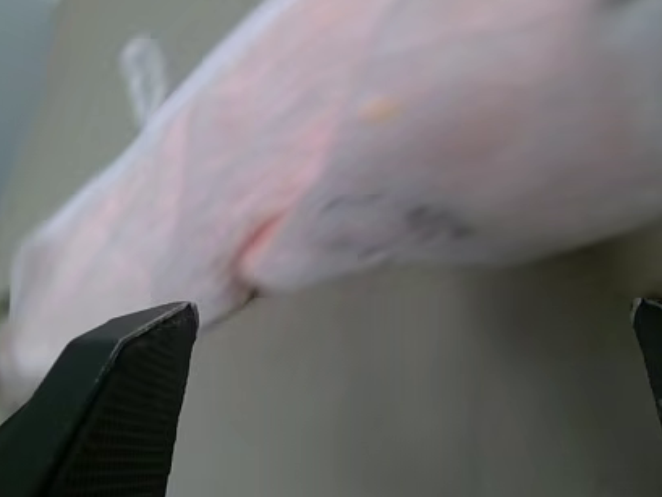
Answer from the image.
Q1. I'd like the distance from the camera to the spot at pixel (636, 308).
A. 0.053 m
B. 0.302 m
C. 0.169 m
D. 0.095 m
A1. D. 0.095 m

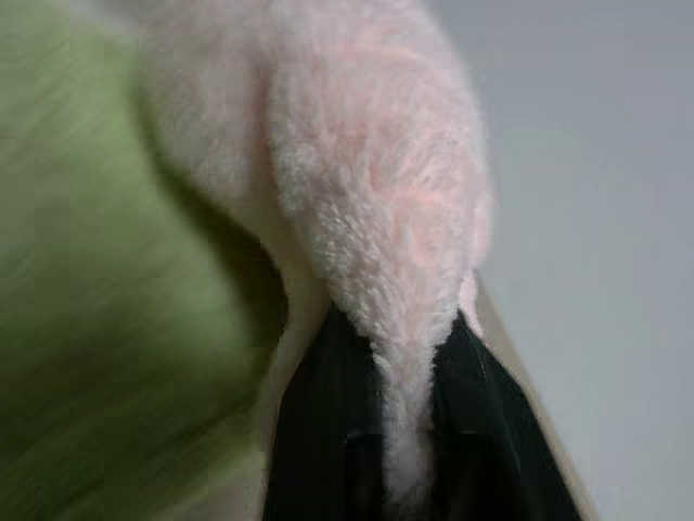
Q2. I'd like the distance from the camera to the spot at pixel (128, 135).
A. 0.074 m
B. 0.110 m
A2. B. 0.110 m

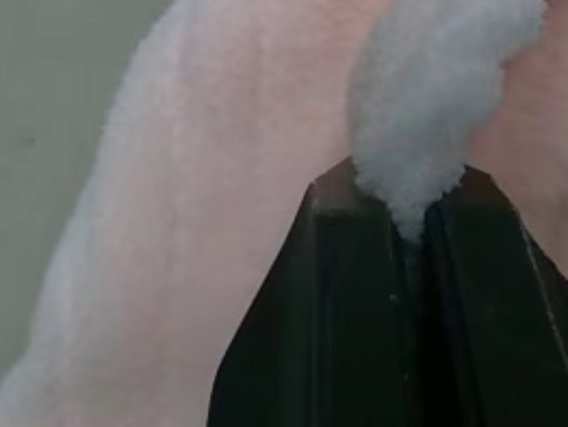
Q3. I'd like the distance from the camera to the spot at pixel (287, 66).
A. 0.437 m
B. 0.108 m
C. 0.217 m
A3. B. 0.108 m

